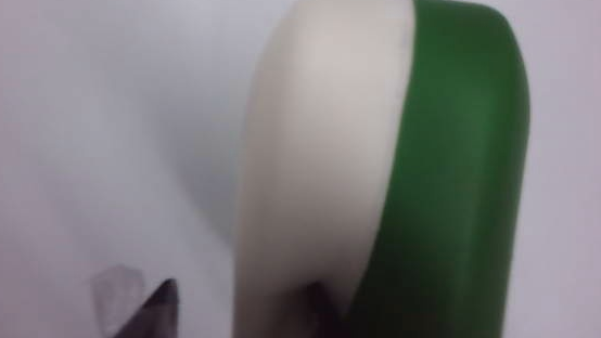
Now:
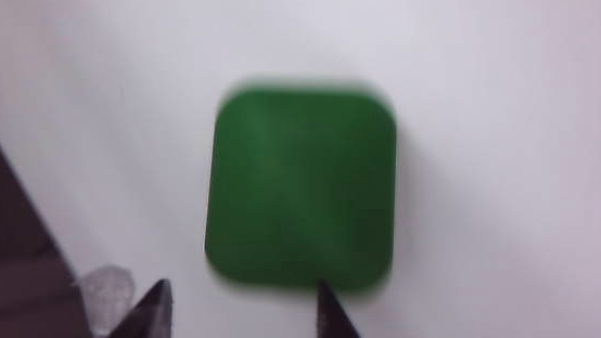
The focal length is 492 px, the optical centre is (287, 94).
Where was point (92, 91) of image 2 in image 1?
out of view
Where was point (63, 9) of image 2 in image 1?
out of view
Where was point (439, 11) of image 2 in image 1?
out of view
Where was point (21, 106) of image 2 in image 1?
out of view
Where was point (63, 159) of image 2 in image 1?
out of view
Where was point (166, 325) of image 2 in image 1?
on the gripper
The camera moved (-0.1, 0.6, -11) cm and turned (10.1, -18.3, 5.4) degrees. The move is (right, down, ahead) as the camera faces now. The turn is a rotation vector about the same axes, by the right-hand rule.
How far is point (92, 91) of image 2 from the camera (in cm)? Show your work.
In image 1: out of view, so can't triangulate
Estimated depth ≈ 31.8 cm
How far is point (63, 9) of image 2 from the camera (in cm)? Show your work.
In image 1: out of view, so can't triangulate
Estimated depth ≈ 33.2 cm
